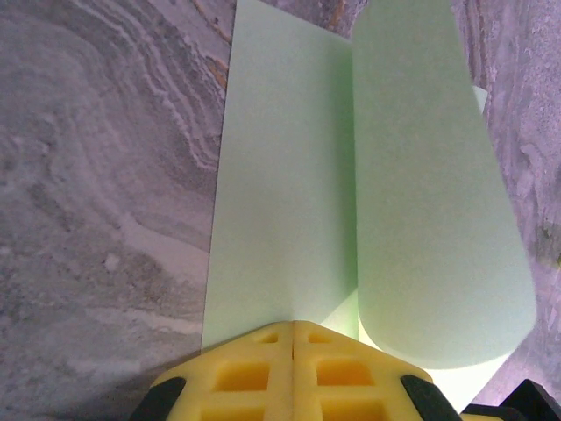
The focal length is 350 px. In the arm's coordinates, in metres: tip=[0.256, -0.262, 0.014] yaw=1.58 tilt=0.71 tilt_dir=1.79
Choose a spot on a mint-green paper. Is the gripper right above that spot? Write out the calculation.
Mint-green paper: at (285, 240)
Going straight down, the gripper lands at: (286, 338)
Offset right in the picture ~ -0.001 m
Offset up in the picture ~ 0.029 m
Picture right, in the arm's axes = (cos(yaw), sin(yaw)) = (cos(1.58), sin(1.58)) = (-0.009, 1.000)
Picture up, in the arm's axes = (-sin(yaw), cos(yaw)) = (-1.000, -0.009)
Move = offset right * picture right + offset up * picture up = -0.001 * (-0.009, 1.000) + 0.029 * (-1.000, -0.009) = (-0.029, -0.001) m
New position = tip + move = (0.256, -0.262) + (-0.029, -0.001) = (0.227, -0.263) m
Distance to move = sqrt((-0.029)**2 + (-0.001)**2) = 0.029 m
Lined up (within 0.02 m)? 0.029 >= 0.02, so no
